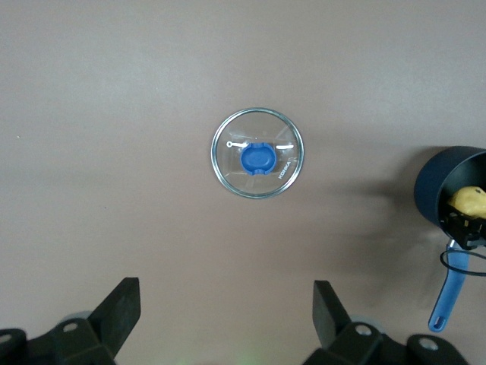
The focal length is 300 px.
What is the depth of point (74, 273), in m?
0.63
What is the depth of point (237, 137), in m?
0.55
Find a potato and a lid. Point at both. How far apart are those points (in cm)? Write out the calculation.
Potato: at (469, 200), depth ~ 47.4 cm
Lid: at (258, 153), depth ~ 50.1 cm
Difference across the image ~ 35.1 cm
Depth difference = 50.1 - 47.4 = 2.7 cm
Distance = sqrt(difference across the image**2 + depth difference**2) = sqrt(35.1**2 + 2.7**2) = 35.2 cm
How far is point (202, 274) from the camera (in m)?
0.63
